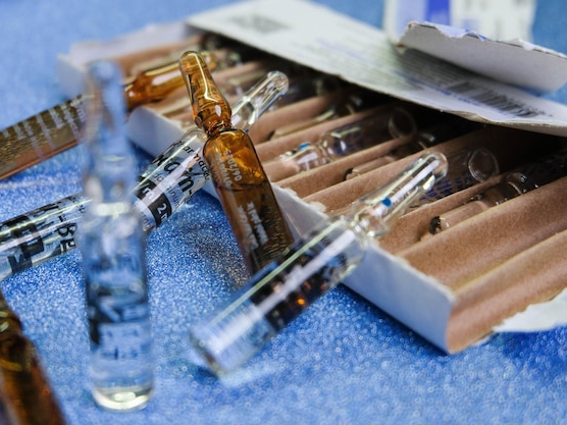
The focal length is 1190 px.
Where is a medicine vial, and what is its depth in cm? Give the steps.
Location: (114, 251)
Endpoints: (102, 61), (123, 410)
Size in pixels = √((123 - 102)² + (410 - 61)²) = 350 px
Physical size ≈ 6.4 cm
Depth = focal length · physical size / size in pixels = 1190 · 6.4 / 350 = 21.8 cm
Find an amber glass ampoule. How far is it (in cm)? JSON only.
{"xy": [63, 125], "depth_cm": 30.0}
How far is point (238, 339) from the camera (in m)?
0.23
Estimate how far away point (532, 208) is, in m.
0.27
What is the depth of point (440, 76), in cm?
31.3
